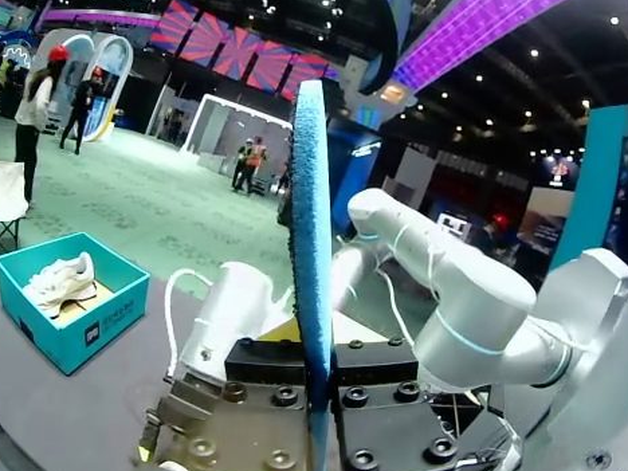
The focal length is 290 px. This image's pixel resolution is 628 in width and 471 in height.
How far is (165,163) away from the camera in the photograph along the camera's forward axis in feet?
19.50

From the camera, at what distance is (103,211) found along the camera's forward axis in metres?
2.81

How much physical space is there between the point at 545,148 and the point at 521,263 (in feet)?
9.59

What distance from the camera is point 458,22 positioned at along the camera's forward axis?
3.44m

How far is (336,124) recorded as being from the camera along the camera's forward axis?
640.4cm

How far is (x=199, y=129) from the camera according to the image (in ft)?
22.30

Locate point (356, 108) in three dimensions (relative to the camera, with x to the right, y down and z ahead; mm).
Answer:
(1006, -3102, 6391)

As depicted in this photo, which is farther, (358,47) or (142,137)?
(142,137)

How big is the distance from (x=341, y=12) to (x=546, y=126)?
17.684 ft

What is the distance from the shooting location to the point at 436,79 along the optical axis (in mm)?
5451

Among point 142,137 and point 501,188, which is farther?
point 142,137

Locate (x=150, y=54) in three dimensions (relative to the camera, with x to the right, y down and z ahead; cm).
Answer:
(-461.6, -476.8, 565.5)

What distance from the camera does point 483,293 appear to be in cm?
30.0

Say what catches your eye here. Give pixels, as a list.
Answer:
- insole (311,226)

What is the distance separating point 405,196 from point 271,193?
3.27 metres

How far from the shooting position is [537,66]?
11.045ft

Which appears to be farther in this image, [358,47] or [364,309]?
[358,47]

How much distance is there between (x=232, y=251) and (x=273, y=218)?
2419 millimetres
